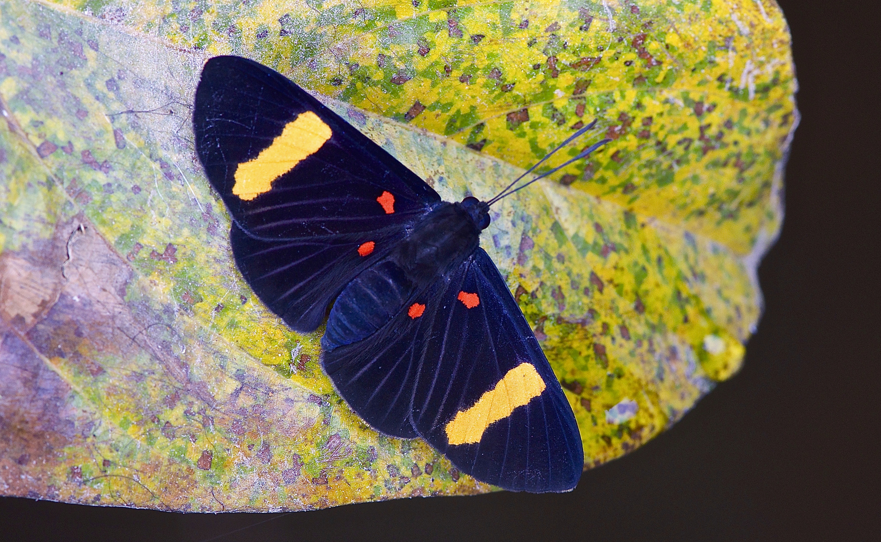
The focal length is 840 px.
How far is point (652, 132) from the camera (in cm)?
6.5
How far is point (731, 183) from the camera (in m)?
0.071
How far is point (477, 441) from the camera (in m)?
0.059
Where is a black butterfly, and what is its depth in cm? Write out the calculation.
Location: (383, 282)
Opposite edges: (204, 71), (567, 490)
Apparent size = √((567 − 204)² + (490 − 71)²) = 554 px
True size ≈ 3.9 cm
Distance = focal length × true size / apparent size = 840 × 3.9 / 554 = 5.9 cm
